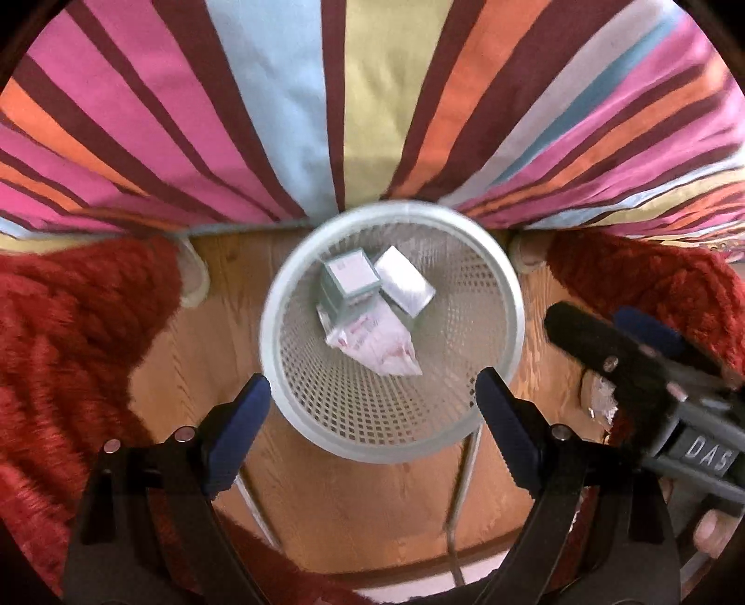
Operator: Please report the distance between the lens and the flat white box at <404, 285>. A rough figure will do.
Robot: 35 centimeters.
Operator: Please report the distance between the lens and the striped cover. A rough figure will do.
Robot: 8 centimeters.
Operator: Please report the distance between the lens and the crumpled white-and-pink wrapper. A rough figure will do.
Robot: 34 centimeters.
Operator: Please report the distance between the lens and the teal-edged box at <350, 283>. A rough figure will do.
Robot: 29 centimeters.
